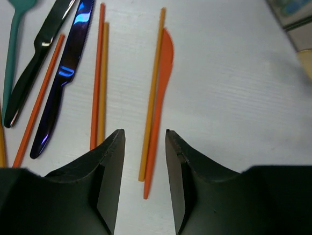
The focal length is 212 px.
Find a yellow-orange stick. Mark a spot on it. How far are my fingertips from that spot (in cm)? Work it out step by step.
Where the fingertips would meet: pixel (144, 134), depth ~ 14.9 cm
Yellow-orange stick: pixel (152, 84), depth ~ 22.7 cm
Ahead = object depth - fingertip depth = 22.7 - 14.9 = 7.8 cm
Right of the fingertips ~ 0.9 cm
Down from the fingertips ~ -4.2 cm
Distance = sqrt(ahead**2 + right**2 + down**2) = sqrt(7.8**2 + 0.9**2 + (-4.2)**2) = 8.9 cm
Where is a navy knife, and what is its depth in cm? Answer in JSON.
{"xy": [68, 70], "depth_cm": 23.1}
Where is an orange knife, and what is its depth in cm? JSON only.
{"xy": [162, 91], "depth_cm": 22.8}
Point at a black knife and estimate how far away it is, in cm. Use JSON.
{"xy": [41, 54], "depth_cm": 23.1}
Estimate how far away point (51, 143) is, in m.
0.25
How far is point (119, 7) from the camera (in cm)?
22.1
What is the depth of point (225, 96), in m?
0.22
